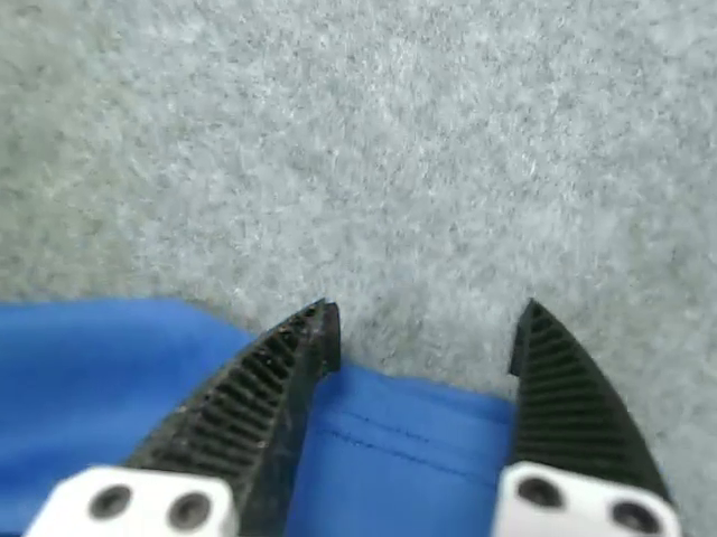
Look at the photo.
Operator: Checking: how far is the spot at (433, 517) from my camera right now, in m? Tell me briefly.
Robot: The spot at (433, 517) is at a depth of 0.134 metres.
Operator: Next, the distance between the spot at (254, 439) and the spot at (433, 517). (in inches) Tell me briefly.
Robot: Measured in 3D, the distance from the spot at (254, 439) to the spot at (433, 517) is 2.7 inches.
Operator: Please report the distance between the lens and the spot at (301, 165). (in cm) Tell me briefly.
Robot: In this image, the depth of the spot at (301, 165) is roughly 14.6 centimetres.
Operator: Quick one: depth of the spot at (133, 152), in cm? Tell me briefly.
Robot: The camera is separated from the spot at (133, 152) by 14.3 centimetres.
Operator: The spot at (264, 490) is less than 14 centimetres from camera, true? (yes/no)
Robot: yes
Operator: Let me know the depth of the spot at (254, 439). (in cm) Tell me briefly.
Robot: Looking through the camera, the spot at (254, 439) is about 9.0 centimetres away.
